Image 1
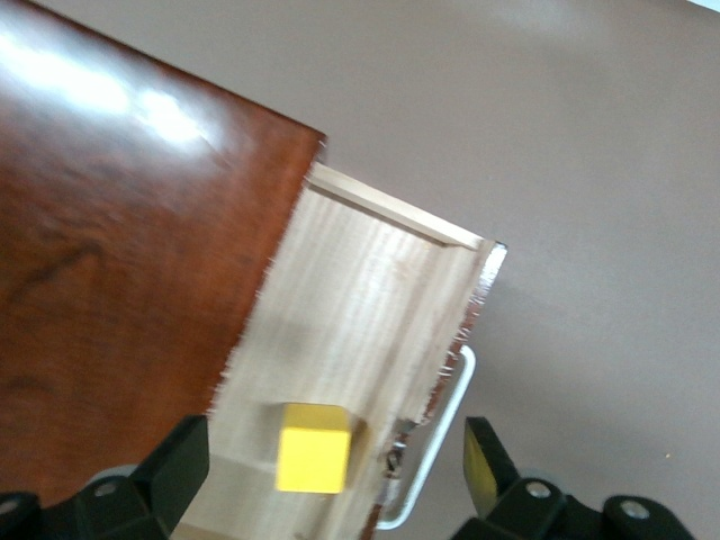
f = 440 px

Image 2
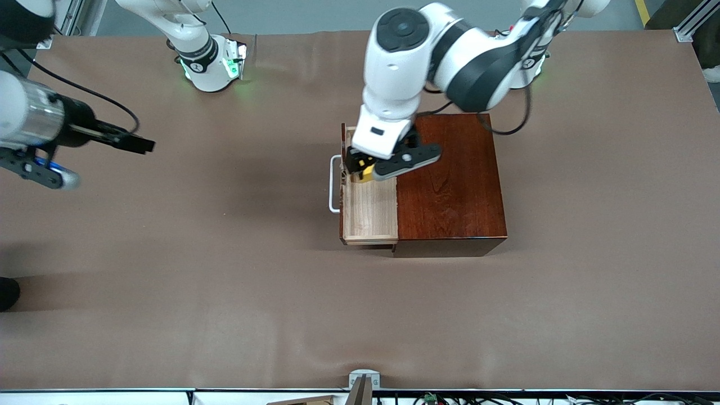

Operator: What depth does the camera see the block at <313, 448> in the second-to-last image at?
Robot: About 31.7 cm.
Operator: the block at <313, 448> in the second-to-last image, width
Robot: I'd put it at 5.2 cm.
